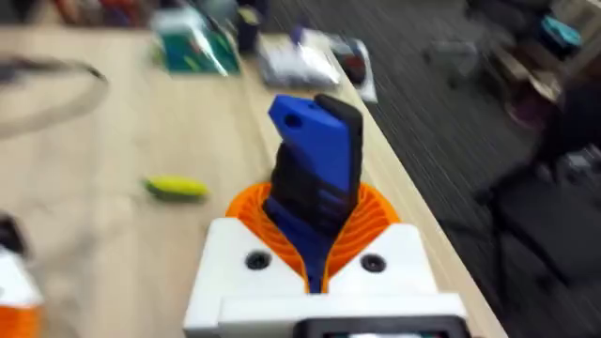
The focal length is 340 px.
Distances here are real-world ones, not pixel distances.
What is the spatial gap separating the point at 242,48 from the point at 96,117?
0.352 meters

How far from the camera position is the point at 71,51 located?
64.7 cm

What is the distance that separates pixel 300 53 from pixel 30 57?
51.0 centimetres

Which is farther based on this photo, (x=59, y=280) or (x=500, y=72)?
(x=500, y=72)

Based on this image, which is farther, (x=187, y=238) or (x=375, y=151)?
(x=375, y=151)

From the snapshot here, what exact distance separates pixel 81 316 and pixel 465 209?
1.679 m

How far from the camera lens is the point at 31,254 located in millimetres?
417

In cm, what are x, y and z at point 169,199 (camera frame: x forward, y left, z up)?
(51.3, 20.2, -5.3)

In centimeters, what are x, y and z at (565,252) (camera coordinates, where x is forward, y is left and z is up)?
(109.4, -83.2, -28.1)

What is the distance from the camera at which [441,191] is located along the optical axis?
5.689 ft

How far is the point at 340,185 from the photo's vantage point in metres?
0.166

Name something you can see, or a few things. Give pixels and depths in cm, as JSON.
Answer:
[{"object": "blue screwdriver", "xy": [315, 164], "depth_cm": 16.5}]

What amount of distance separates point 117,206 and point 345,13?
2498mm

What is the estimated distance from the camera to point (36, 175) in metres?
0.480

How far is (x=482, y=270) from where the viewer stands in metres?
1.512

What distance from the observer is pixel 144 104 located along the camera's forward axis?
2.008 ft

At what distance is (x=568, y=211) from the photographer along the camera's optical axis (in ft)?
3.693

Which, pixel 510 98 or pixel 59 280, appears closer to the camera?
pixel 59 280
